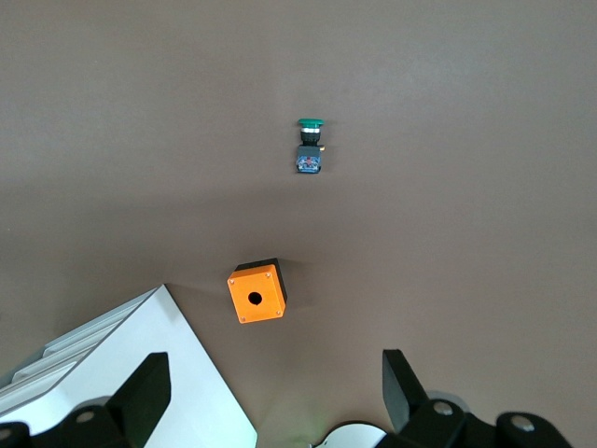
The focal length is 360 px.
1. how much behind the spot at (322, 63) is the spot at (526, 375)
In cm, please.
About 9.3 centimetres further away.
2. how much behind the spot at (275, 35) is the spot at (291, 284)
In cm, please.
About 9.6 centimetres further away.
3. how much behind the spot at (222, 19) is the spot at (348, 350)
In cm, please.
About 11.6 centimetres further away.
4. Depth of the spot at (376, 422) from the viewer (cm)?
Approximately 66.8 centimetres.
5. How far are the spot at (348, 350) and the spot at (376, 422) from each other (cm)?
Roughly 16.1 centimetres.
